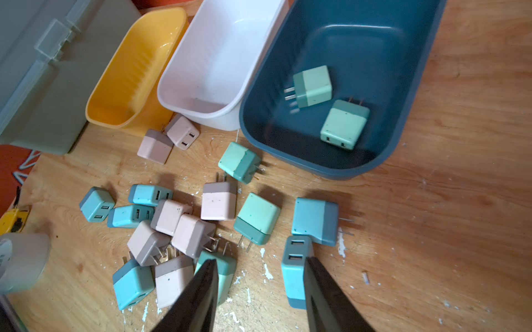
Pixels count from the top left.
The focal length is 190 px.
Query: To push the light blue plug @ (x=97, y=204) toward the mint green plug @ (x=340, y=132), which side of the light blue plug @ (x=97, y=204) does my hand go on, right or left, from the camera's view?
Result: Left
Query: Nudging the mint green plug @ (x=340, y=132) sideways with fingers on its right side in the camera's view: toward the gripper or away from the gripper?
Result: Toward the gripper
Query: Which direction in the camera image, right or left, would you advise sending the gripper so it ends up nearer the light blue plug @ (x=97, y=204)?
Result: Left
